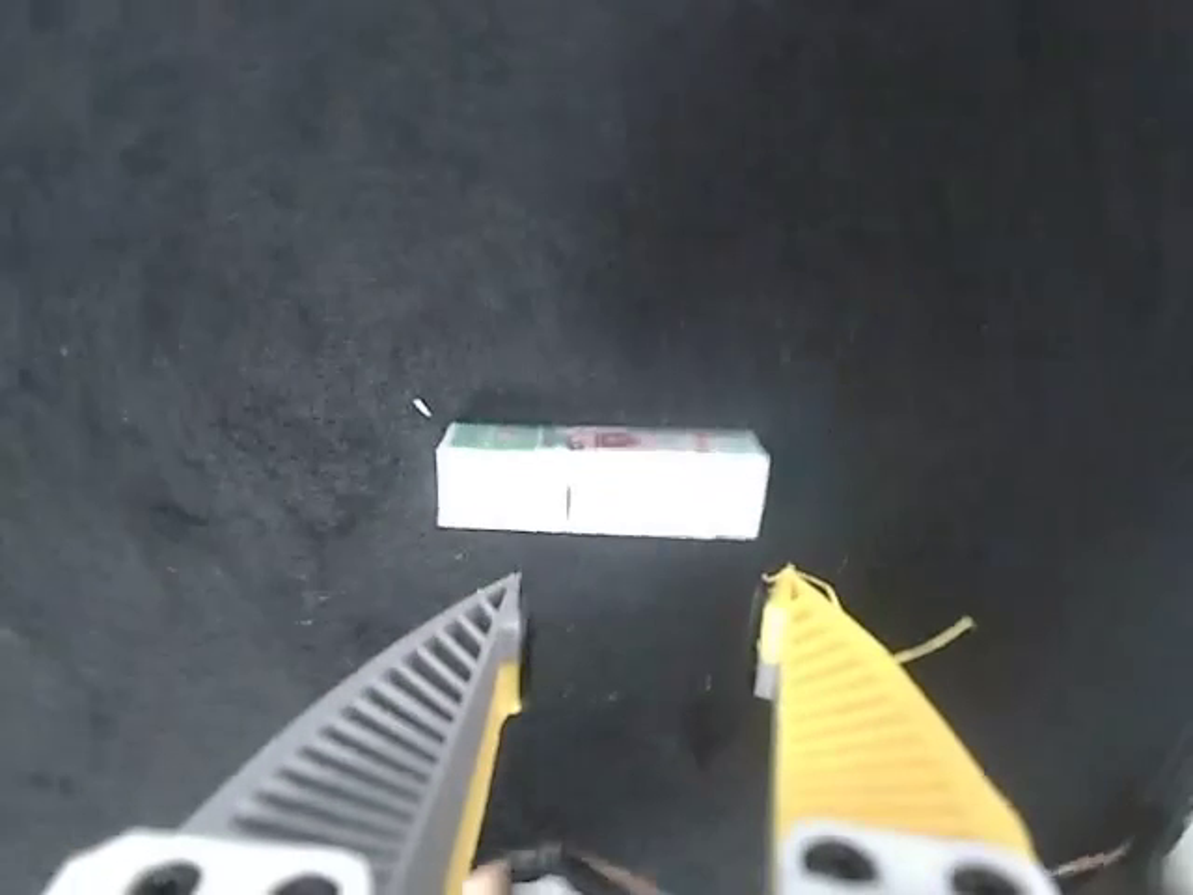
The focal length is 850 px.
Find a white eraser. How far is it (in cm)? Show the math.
Pixel: (601, 481)
Opposite edges: (600, 534), (604, 426)
Apparent size = √((604 − 600)² + (534 − 426)²) = 108 px
Real size ≈ 3.0 cm
Depth = focal length × real size ÷ apparent size = 850 × 3.0 ÷ 108 = 23.6 cm
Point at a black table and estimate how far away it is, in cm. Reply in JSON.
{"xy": [226, 226], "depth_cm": 21.3}
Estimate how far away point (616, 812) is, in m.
0.294
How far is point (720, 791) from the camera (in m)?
0.290
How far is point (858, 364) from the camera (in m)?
0.227
